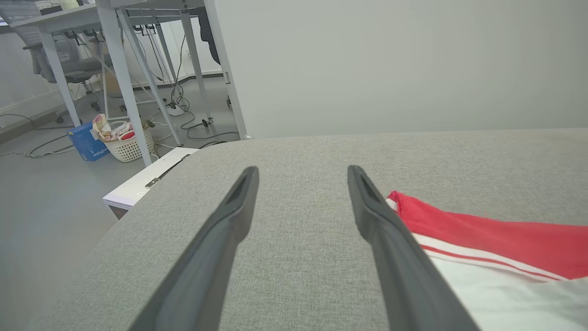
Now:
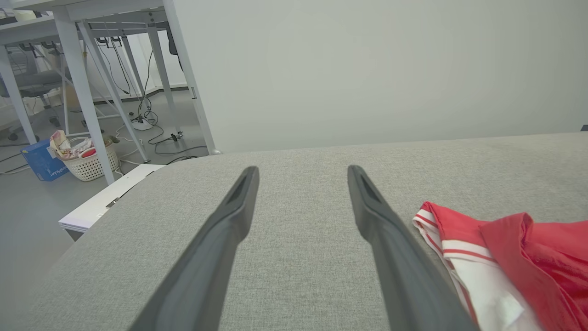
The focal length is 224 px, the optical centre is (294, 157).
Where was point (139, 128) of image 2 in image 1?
[172, 113]
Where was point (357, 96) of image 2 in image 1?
[395, 82]
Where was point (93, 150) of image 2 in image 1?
[132, 133]
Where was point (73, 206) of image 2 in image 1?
[114, 185]
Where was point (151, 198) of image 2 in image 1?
[191, 178]
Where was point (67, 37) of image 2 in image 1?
[108, 24]
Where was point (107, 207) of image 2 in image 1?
[146, 186]
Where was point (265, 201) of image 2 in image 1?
[303, 185]
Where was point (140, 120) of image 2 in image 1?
[173, 106]
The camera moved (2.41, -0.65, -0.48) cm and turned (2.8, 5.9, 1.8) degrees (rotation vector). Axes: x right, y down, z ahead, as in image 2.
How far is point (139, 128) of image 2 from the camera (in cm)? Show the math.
Same point in image 1: (172, 113)
Lens distortion: small
With the camera's turn undone = (172, 113) rotated by (-2.8, -5.9, -1.8) degrees = (140, 126)
Shift in y = 126 - 128 = -2 px, too small to triangulate
Depth by eye ≈ 182.3 cm
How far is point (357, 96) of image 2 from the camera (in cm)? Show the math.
Same point in image 1: (395, 82)
Lens distortion: small
With the camera's turn undone = (395, 82) rotated by (-2.8, -5.9, -1.8) degrees = (365, 94)
Shift in x = 365 - 357 = 8 px, too small to triangulate
Depth by eye ≈ 62.8 cm
